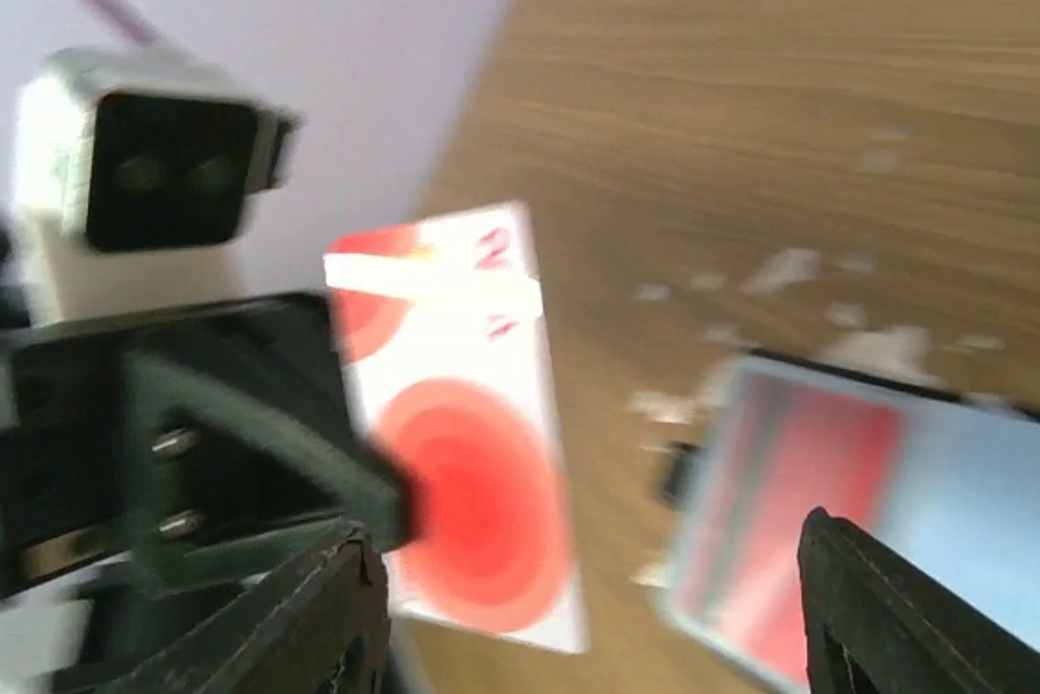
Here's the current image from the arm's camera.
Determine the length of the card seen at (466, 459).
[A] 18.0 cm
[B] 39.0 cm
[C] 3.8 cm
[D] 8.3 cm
D
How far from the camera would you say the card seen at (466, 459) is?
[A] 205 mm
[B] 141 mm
B
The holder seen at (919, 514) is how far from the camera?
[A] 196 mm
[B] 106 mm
A
